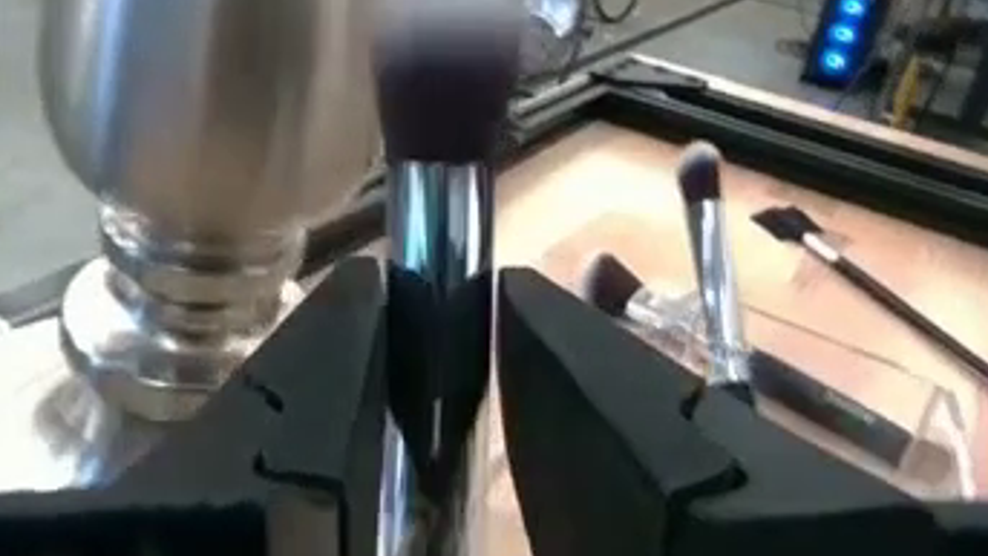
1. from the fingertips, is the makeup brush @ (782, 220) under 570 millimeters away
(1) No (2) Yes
(2)
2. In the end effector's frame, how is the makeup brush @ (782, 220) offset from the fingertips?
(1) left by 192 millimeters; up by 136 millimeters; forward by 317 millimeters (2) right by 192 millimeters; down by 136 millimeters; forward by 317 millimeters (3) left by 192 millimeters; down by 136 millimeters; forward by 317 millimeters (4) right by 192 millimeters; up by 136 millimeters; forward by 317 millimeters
(2)
